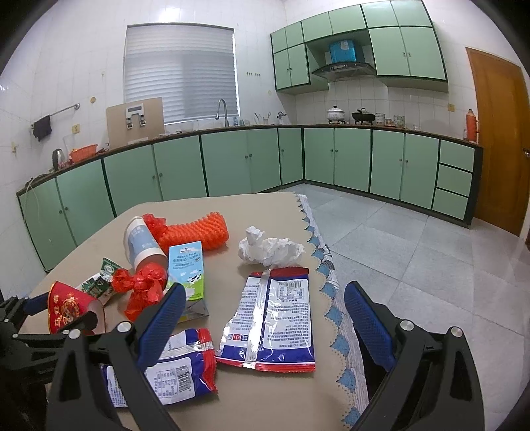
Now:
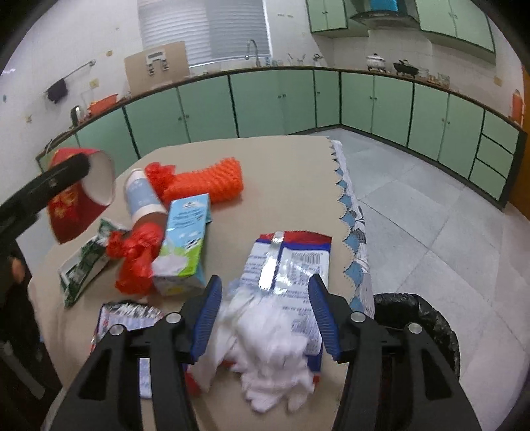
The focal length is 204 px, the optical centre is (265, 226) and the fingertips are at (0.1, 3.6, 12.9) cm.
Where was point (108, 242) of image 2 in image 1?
[113, 278]
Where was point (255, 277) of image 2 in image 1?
[252, 300]
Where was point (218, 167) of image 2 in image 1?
[205, 220]
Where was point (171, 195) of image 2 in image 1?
[167, 242]
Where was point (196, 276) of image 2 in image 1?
[202, 301]
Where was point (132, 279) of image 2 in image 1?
[143, 308]
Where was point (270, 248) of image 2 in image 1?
[261, 280]
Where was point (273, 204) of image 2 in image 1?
[255, 249]
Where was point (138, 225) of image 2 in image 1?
[143, 264]
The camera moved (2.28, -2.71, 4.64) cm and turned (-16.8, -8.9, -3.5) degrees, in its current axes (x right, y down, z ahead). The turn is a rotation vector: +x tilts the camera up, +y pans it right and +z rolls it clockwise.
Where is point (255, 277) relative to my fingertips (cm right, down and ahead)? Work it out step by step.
Same point in image 1: (252, 300)
Lens distortion: too large to triangulate
Depth ≈ 16.6 cm
Right of the camera = (x - centre x) · depth / focal length = (255 - 265) · 16.6 / 204 = -0.8 cm
Down from the camera = (y - centre y) · depth / focal length = (277 - 226) · 16.6 / 204 = 4.2 cm
From the fingertips = (right, down, depth) - fingertips = (-0.8, 4.2, 16.6) - (0.1, 3.6, 12.9) = (-0.9, 0.6, 3.7) cm
Between the fingers? no
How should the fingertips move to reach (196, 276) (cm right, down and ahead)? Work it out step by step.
Same point in image 1: (202, 301)
Lens distortion: too large to triangulate
Depth ≈ 15.3 cm
Right of the camera ≈ -5.6 cm
Down from the camera ≈ 4.0 cm
From the fingertips = (right, down, depth) - fingertips = (-5.6, 4.0, 15.3) - (0.1, 3.6, 12.9) = (-5.7, 0.4, 2.4) cm
Between the fingers? no
